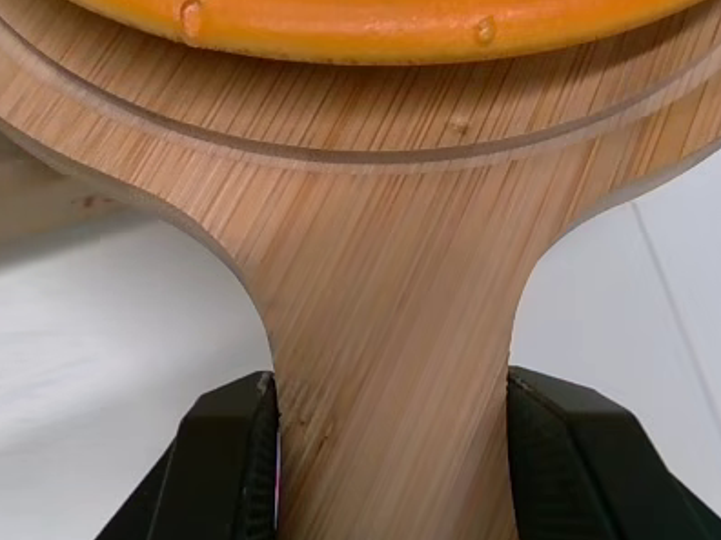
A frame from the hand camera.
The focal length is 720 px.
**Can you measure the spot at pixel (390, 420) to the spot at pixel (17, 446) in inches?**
Roughly 4.3 inches

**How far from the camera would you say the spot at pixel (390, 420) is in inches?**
Roughly 3.6 inches

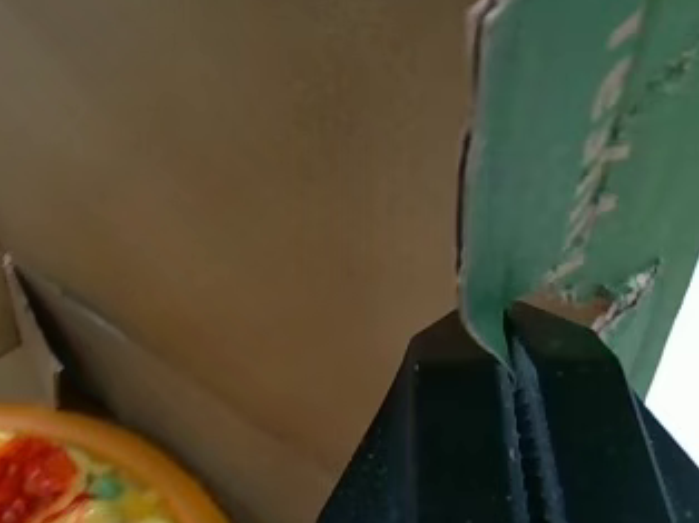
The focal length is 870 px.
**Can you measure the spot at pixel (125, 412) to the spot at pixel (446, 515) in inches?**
Roughly 9.0 inches

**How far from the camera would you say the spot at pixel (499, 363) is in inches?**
Roughly 3.0 inches

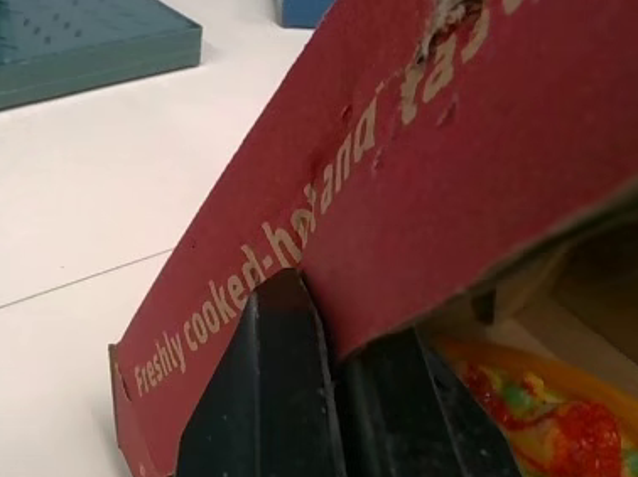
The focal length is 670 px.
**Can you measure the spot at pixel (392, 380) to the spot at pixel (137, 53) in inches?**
Roughly 16.7 inches

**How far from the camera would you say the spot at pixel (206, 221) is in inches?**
Roughly 5.1 inches

